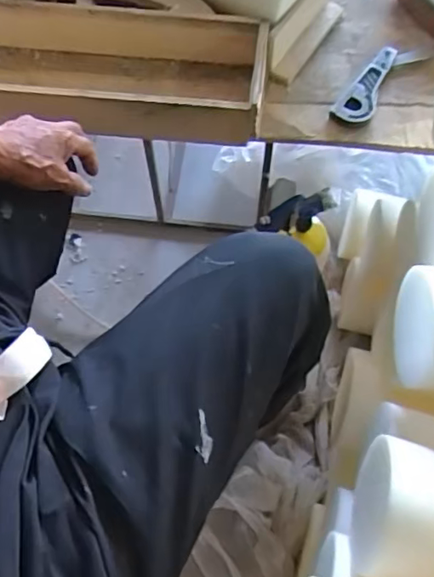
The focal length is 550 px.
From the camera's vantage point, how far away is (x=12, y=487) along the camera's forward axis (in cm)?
35.4

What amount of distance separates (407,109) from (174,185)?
526 millimetres

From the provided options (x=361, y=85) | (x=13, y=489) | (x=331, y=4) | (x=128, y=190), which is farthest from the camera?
(x=128, y=190)

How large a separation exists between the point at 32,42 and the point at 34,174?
1.227 ft

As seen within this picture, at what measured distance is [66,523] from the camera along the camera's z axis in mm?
361

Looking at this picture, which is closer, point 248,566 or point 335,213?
point 248,566

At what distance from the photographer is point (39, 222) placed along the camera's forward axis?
0.627m

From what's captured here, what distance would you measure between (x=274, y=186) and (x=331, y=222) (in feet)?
0.463

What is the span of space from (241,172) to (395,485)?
0.795m

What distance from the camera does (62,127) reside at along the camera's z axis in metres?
0.631

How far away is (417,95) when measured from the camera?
80.4 centimetres

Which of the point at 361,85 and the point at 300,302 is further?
the point at 361,85

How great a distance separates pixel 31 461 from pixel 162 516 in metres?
0.096

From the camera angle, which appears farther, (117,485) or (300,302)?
(300,302)

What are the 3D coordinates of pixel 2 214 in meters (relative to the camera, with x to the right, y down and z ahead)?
(-0.218, -0.075, 0.568)

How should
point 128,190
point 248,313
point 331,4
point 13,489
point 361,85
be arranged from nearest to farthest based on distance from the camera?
point 13,489 → point 248,313 → point 361,85 → point 331,4 → point 128,190

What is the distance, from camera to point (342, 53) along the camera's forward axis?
83.1cm

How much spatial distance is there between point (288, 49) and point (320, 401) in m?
0.557

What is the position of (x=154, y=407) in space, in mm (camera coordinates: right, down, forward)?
(-46, 87, 406)

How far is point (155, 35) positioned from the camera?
79.0cm

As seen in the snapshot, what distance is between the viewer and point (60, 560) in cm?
35.3

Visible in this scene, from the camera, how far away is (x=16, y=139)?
22.17 inches

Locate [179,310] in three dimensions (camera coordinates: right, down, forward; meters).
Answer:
(-0.030, 0.018, 0.454)
